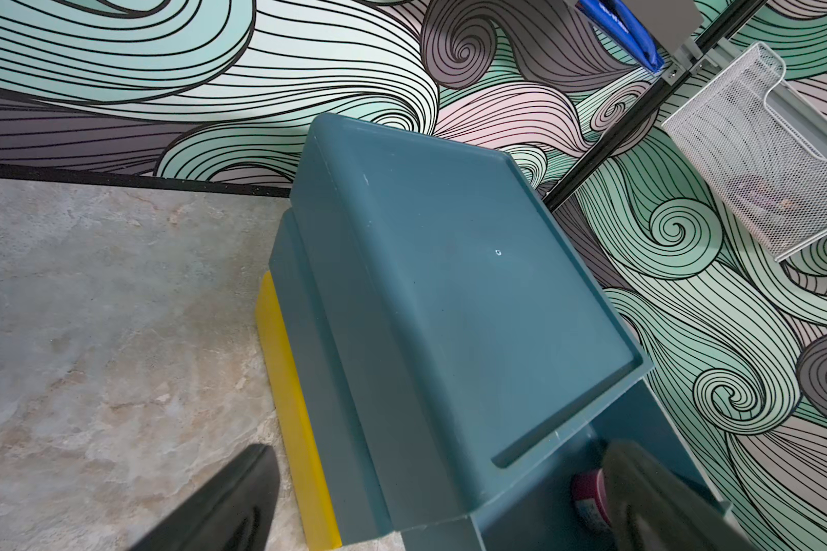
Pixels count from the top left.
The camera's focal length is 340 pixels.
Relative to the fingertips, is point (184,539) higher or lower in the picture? lower
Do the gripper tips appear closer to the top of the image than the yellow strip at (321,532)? yes
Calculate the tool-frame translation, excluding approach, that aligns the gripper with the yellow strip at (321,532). left: 8.6 cm / down: 18.5 cm
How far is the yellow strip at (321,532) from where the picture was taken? about 24.6 cm
